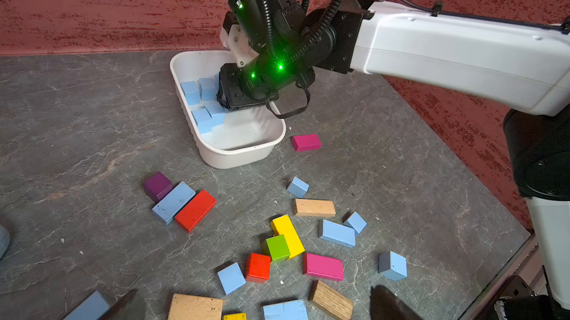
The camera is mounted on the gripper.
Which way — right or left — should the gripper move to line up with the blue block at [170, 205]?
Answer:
Left.
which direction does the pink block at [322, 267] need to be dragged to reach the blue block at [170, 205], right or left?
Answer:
Left.
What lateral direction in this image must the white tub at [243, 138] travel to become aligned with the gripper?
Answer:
Right.
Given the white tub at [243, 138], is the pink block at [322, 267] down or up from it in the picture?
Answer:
Down.
